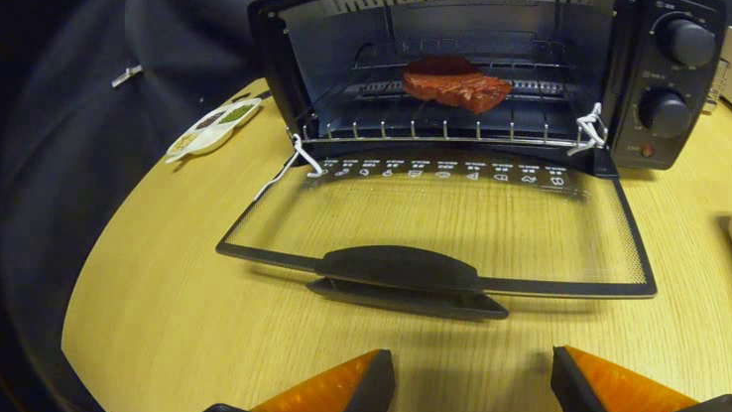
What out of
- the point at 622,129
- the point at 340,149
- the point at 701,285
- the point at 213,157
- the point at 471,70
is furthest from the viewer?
the point at 213,157

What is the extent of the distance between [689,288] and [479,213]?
157 millimetres

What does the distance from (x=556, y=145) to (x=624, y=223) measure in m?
0.080

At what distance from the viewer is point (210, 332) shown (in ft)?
0.670

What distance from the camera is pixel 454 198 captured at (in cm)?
23.1

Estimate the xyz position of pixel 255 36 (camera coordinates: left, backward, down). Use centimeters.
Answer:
(9.6, -20.5, -14.4)

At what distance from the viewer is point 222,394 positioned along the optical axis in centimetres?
16.3

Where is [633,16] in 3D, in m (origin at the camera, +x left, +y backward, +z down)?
(-0.137, -0.108, -0.135)

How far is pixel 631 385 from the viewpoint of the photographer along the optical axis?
6.8 centimetres

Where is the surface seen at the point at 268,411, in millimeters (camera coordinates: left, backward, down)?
(42, -90, 79)

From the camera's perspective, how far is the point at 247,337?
0.633 feet

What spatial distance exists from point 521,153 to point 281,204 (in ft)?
0.668

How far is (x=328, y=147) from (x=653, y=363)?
0.276 meters

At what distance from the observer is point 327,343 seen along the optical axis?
0.570ft

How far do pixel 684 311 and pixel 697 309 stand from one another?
0.011m

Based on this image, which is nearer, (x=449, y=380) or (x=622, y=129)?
(x=449, y=380)

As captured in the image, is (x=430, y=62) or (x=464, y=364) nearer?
(x=464, y=364)

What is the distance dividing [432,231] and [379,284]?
76 mm

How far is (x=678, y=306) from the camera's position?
4.43 inches

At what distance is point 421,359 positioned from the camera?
15.0cm

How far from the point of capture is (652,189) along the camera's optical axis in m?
0.183

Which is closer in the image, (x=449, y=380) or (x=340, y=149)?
(x=449, y=380)

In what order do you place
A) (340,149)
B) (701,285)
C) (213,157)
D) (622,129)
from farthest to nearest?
(213,157) > (340,149) > (622,129) > (701,285)
